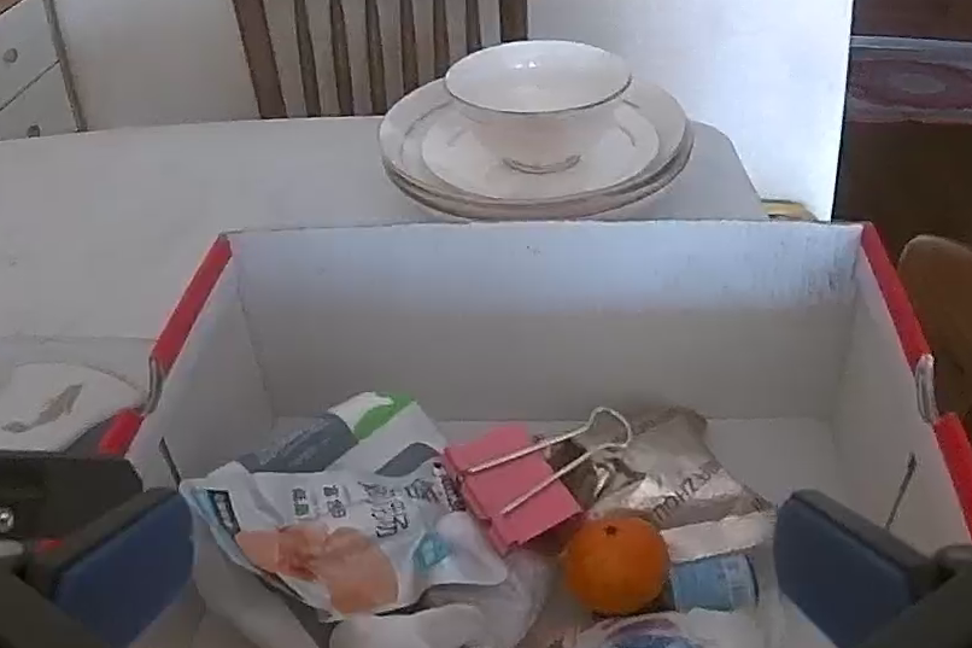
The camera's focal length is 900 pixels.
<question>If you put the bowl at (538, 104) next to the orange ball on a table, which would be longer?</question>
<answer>bowl</answer>
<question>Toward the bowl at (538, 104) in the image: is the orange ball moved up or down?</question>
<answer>up</answer>
